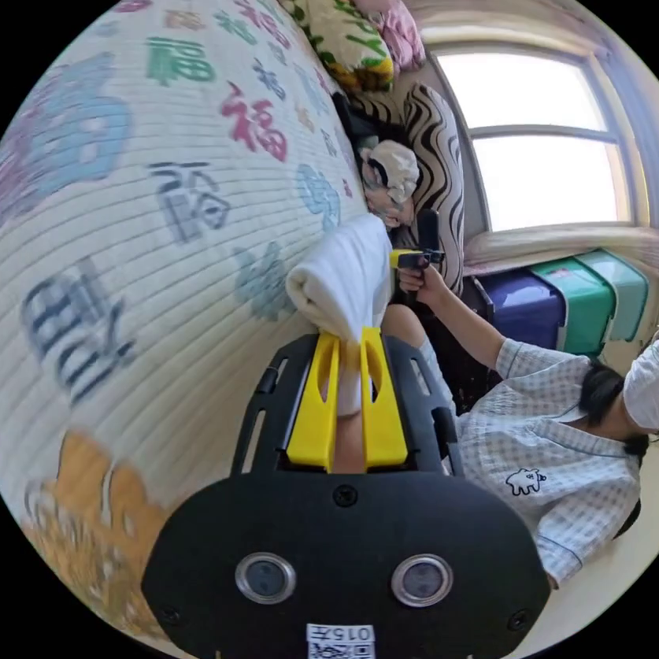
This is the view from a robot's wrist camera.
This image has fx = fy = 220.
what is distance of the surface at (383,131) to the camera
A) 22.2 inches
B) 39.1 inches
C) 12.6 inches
A)
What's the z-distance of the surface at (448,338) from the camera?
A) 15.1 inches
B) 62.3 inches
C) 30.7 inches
C)
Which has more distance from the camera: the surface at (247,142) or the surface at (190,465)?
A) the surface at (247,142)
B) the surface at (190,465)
A)
